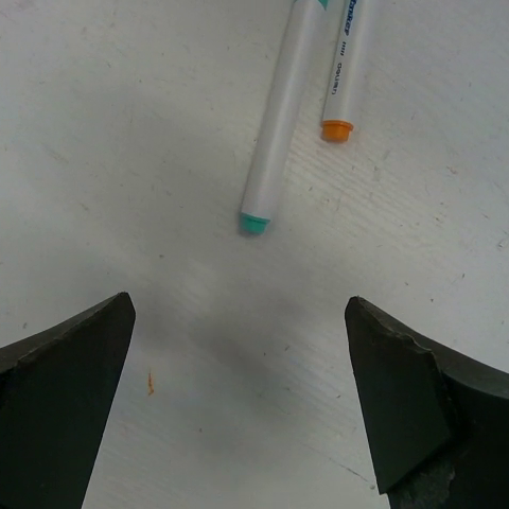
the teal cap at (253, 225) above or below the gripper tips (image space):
above
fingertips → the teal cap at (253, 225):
4.1 centimeters
